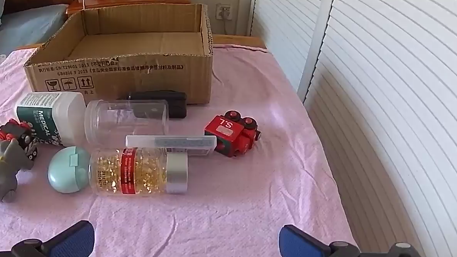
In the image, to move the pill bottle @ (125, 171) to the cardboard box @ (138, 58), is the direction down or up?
Up.
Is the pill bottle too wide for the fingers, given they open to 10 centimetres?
Nope.
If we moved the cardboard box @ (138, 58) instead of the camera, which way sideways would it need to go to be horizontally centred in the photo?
Right.
